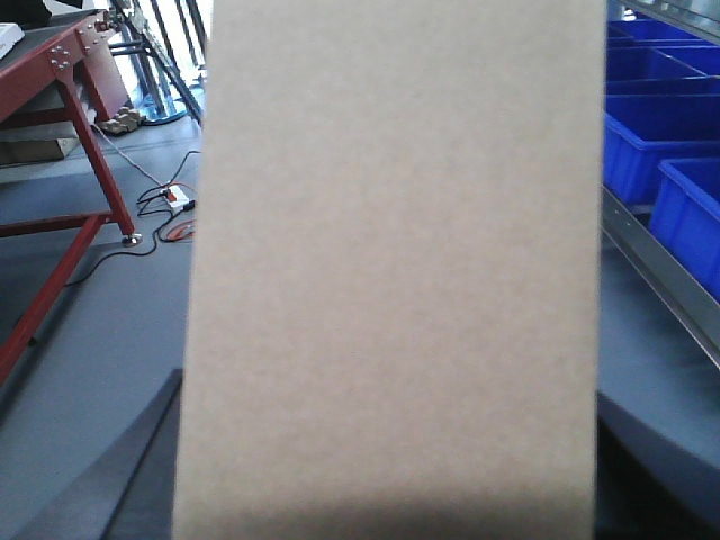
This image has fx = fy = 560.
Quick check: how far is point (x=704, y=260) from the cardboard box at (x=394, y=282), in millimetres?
1242 mm
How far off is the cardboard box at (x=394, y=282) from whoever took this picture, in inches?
2.9 in
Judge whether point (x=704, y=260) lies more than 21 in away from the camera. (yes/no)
Yes
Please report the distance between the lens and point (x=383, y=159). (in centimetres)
7.3 cm
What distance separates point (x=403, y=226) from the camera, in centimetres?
7.3 cm
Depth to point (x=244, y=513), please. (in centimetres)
7.2 cm
